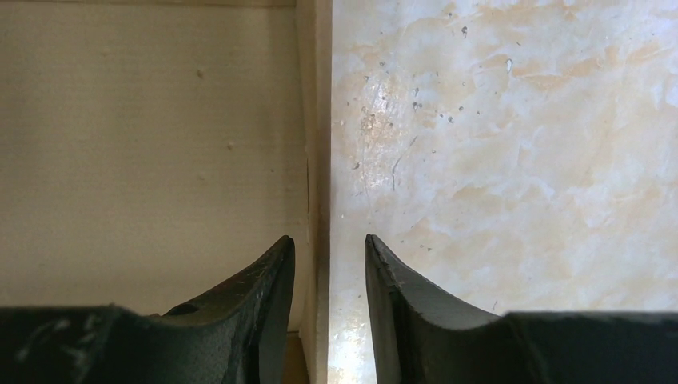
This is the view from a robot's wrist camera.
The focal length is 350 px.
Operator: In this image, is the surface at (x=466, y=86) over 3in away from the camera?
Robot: Yes
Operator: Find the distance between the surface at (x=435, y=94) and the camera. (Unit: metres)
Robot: About 0.175m
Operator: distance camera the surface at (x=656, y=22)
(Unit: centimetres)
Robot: About 17.8cm
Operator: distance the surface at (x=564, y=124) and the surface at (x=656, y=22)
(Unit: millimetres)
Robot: About 65mm
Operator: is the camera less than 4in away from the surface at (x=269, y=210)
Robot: No
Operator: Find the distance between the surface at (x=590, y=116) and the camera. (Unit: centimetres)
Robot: About 19.0cm
